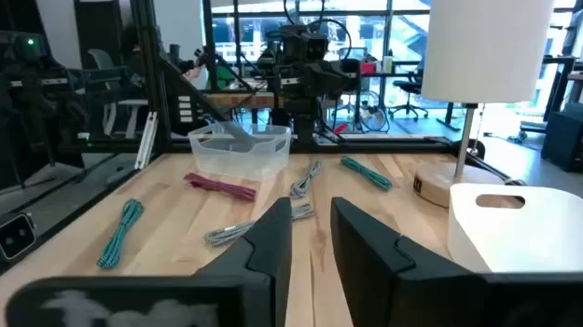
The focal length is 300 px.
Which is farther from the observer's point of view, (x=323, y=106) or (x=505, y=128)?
(x=505, y=128)

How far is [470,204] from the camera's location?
1.264 feet

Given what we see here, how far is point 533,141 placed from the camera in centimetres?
368.6

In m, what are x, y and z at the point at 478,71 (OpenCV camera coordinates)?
(0.257, -0.127, 0.415)

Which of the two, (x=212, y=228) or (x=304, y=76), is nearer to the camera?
(x=212, y=228)

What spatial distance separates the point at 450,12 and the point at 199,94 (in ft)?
1.78

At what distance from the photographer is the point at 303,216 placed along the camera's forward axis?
18.06 inches

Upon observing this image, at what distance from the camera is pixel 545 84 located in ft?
12.48

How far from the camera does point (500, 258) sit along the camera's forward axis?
372mm

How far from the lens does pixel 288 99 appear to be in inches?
24.12

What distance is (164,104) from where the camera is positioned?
0.73 m

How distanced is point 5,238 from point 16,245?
17 millimetres

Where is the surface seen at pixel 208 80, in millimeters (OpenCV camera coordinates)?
(-582, -581, 2113)

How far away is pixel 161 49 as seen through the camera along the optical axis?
69.5 cm

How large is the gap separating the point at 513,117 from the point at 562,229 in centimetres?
453.6

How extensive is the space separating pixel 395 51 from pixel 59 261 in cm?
483.4

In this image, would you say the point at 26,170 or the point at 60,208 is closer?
the point at 60,208

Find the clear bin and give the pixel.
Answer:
(240, 148)
